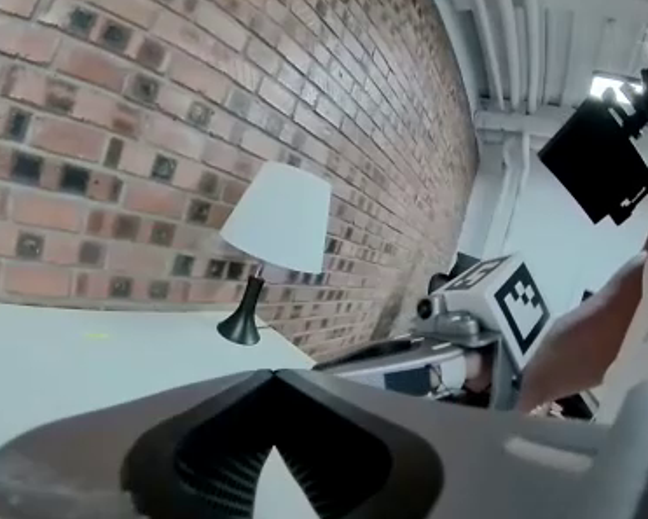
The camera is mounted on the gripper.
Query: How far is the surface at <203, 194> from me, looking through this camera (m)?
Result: 0.463 meters.
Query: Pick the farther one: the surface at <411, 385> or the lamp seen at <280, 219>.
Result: The lamp seen at <280, 219>.
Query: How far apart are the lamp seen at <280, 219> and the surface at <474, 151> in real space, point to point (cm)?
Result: 248.7 centimeters.
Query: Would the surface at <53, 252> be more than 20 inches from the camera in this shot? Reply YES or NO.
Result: NO.
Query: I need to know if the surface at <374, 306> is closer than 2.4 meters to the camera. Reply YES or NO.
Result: YES.
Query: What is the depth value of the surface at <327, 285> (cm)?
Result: 92.8 centimeters.
